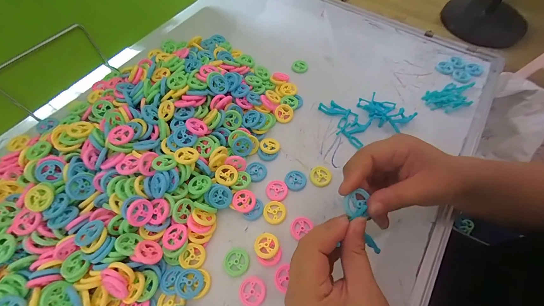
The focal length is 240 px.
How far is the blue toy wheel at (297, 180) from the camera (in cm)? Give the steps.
Endpoints: (284, 180), (307, 180)
Actual size: about 3.2 cm
Size in the image = 307 - 284 = 23 px
Depth = focal length * actual size / size in the image = 240 * 3.2 / 23 = 33.4 cm
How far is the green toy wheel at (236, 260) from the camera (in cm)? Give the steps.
Endpoints: (236, 247), (236, 277)
Actual size: about 3.5 cm
Size in the image = 277 - 247 = 30 px
Depth = focal length * actual size / size in the image = 240 * 3.5 / 30 = 28.0 cm
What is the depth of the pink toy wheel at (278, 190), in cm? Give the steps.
Endpoints: (265, 190), (288, 190)
Actual size: about 3.1 cm
Size in the image = 288 - 265 = 23 px
Depth = focal length * actual size / size in the image = 240 * 3.1 / 23 = 32.3 cm
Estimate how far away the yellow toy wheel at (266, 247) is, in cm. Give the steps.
Endpoints: (266, 232), (266, 259)
Actual size: about 3.3 cm
Size in the image = 259 - 232 = 27 px
Depth = focal length * actual size / size in the image = 240 * 3.3 / 27 = 29.3 cm
